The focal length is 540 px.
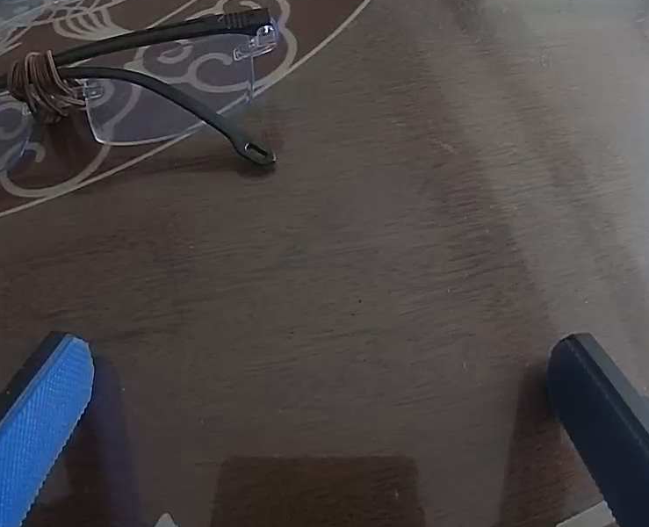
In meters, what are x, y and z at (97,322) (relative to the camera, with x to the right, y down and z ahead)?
(-0.055, 0.016, 0.124)

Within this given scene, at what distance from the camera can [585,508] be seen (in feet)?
0.345

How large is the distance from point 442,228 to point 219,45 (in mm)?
94

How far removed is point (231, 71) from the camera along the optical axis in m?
0.159

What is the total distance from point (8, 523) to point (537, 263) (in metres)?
0.130

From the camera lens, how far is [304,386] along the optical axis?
11.9 cm

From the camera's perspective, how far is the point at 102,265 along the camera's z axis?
131mm

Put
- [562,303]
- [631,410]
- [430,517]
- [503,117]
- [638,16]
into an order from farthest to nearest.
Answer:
[638,16] > [503,117] > [562,303] > [430,517] > [631,410]

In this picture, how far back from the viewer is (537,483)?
0.108m

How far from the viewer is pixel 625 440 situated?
81mm

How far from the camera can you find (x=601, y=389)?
92 millimetres

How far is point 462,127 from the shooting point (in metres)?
0.150

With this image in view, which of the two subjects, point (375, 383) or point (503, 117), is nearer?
point (375, 383)

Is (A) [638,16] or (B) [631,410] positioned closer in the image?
(B) [631,410]

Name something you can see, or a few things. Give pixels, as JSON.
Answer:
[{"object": "brown hair tie", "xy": [40, 90]}]

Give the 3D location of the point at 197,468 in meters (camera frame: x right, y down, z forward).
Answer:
(-0.027, 0.046, 0.111)

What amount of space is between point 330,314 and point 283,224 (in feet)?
0.087

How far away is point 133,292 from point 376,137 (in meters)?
0.078
